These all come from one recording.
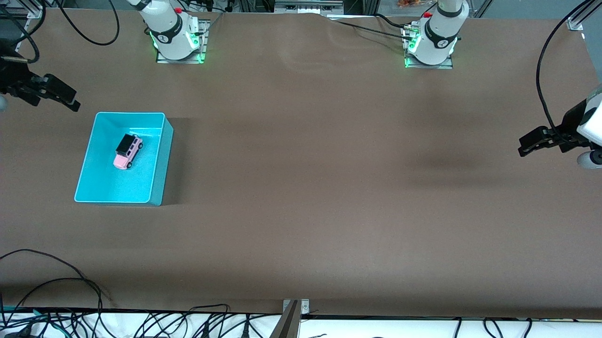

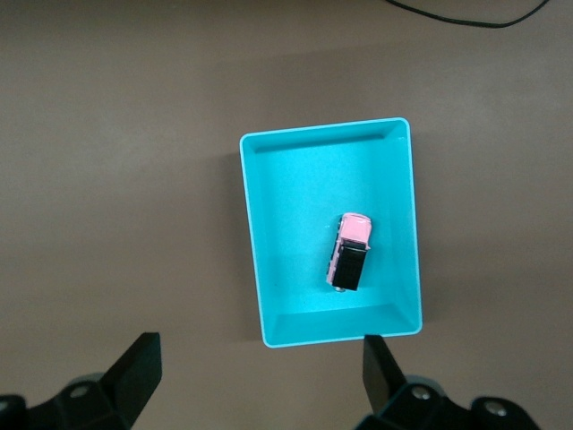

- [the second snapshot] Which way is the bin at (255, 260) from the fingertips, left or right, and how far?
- left: 1.4 inches
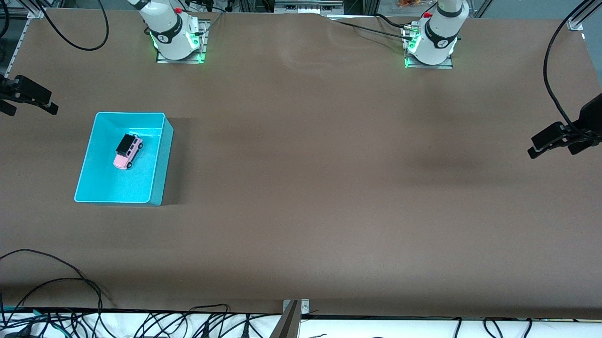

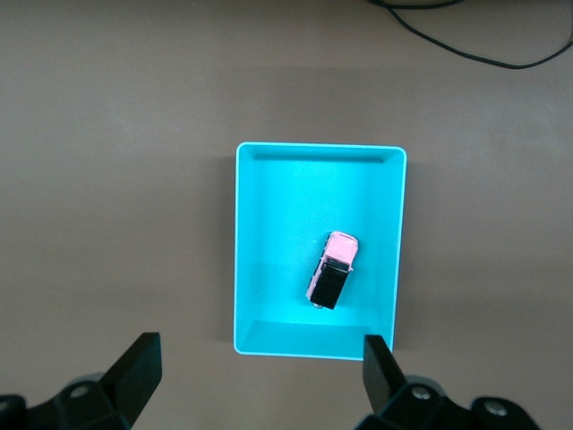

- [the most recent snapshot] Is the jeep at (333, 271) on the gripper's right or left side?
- right
